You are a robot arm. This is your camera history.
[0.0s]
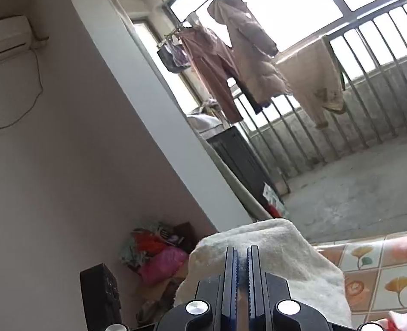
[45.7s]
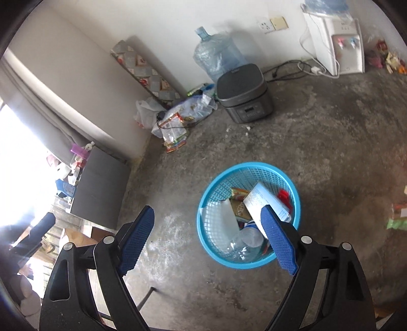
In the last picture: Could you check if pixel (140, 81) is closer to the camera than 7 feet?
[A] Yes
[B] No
[A]

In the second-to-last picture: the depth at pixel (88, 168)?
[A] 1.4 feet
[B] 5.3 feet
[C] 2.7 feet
[B]

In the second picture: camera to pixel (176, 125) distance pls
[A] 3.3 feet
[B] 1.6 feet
[A]

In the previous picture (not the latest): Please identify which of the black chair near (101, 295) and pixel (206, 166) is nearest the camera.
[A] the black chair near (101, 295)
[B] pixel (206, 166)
[A]

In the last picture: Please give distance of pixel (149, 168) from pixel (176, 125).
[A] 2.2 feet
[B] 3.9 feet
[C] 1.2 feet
[C]

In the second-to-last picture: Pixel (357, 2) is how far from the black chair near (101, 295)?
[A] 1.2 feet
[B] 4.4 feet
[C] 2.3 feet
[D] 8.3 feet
[D]

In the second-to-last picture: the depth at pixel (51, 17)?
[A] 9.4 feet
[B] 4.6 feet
[B]

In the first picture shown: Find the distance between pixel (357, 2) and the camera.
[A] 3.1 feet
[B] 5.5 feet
[B]

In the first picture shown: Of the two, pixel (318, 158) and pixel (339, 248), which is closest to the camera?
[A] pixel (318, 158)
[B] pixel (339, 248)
[B]

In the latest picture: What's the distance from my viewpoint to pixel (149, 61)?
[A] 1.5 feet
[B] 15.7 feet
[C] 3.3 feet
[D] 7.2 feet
[C]

